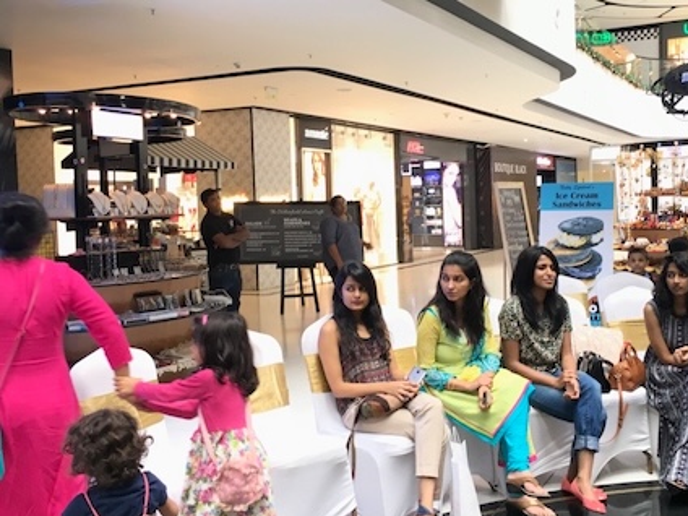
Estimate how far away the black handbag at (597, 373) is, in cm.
414.1
